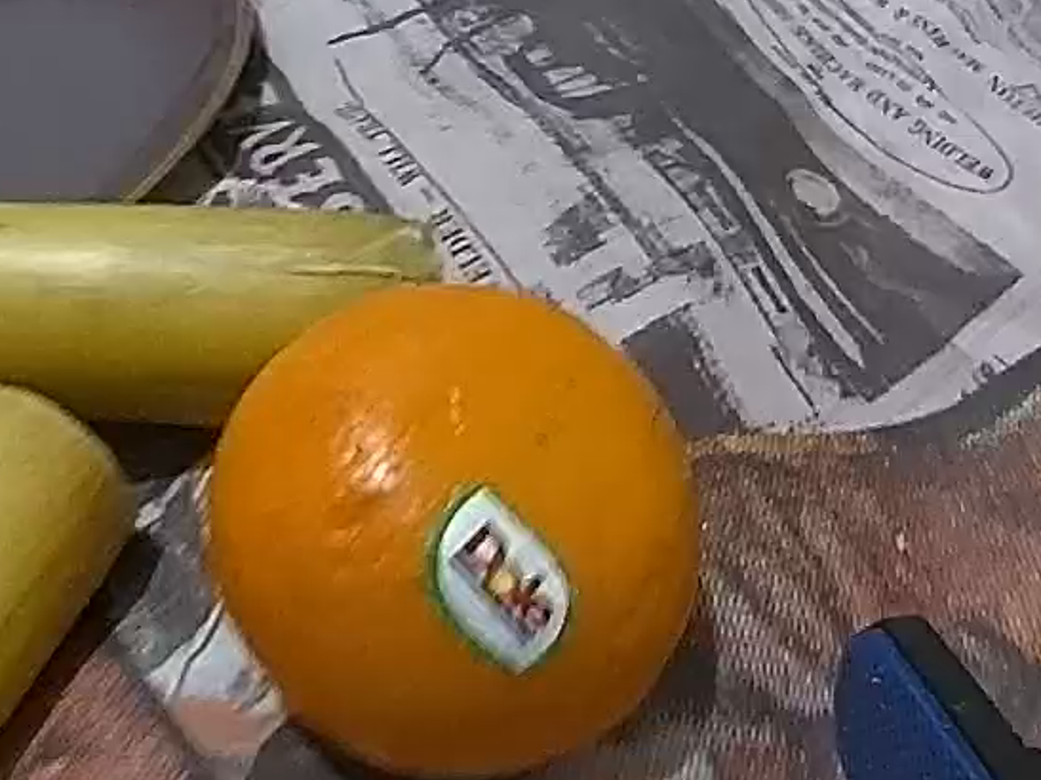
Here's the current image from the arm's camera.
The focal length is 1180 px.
Q1. the stickered orange at (451, 524), width
A1. 0.061 m.

Q2. Which is further off, the stickered orange at (451, 524) or the dark round plate?
A2. The dark round plate.

